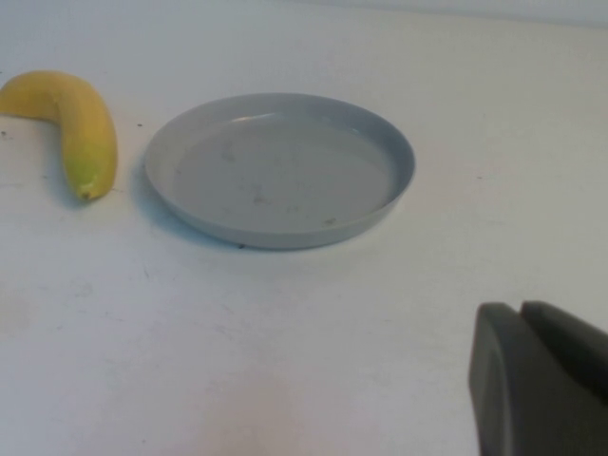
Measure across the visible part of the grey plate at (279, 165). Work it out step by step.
Actual span: about 18.8 cm
Edge pixels: (145, 171), (413, 171)
Span in the image = 413 - 145 = 268 px
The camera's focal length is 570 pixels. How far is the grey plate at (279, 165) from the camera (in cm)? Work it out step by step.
Distance = focal length * actual span / span in the image = 570 * 18.8 / 268 = 40.0 cm
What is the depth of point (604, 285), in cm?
34.9
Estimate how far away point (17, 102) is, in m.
0.457
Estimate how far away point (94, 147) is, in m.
0.388
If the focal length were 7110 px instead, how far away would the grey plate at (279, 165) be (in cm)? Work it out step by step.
Distance = focal length * actual span / span in the image = 7110 * 18.8 / 268 = 498.8 cm
